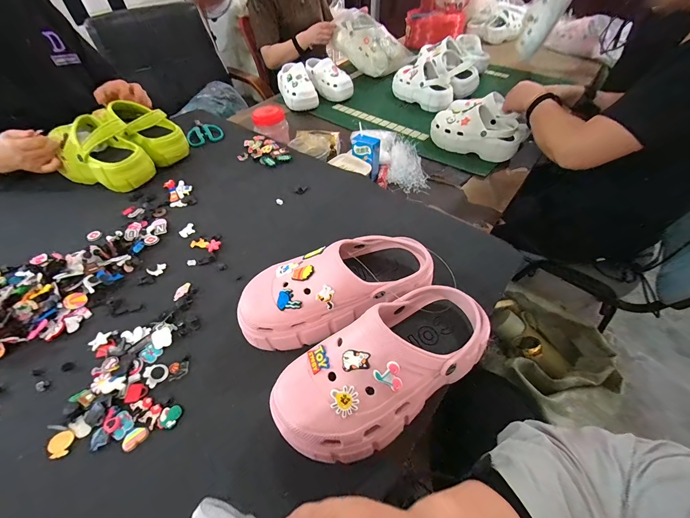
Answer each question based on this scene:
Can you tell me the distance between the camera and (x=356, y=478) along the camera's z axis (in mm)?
491

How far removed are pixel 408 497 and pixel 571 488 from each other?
0.34 metres

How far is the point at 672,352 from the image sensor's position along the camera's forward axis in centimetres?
114.8

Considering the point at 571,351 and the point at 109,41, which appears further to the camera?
the point at 109,41

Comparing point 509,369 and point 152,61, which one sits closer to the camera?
point 509,369

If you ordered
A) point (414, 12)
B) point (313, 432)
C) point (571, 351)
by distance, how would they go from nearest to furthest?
1. point (313, 432)
2. point (571, 351)
3. point (414, 12)

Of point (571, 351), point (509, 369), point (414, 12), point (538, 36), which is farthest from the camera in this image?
point (414, 12)

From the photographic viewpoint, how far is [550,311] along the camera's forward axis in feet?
2.38

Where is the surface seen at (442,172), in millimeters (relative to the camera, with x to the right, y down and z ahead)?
(276, -243, 836)

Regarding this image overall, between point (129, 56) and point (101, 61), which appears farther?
point (129, 56)

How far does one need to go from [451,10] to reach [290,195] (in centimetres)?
165.1

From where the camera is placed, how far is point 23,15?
67.8 cm

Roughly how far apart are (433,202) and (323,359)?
58.8cm

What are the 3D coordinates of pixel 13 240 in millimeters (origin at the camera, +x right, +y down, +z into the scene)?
(-606, -34, 543)

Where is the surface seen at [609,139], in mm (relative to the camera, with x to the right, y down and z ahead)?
(517, -233, 580)

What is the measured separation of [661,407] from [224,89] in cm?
215.2

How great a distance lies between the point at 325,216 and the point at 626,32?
168.6 centimetres

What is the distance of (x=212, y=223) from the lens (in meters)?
0.56

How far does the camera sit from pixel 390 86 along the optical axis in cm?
122.8

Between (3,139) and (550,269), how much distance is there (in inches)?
52.73

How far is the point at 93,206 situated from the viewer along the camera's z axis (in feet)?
2.00

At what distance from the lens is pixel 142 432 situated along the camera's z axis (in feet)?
1.11

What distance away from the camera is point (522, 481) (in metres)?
0.22
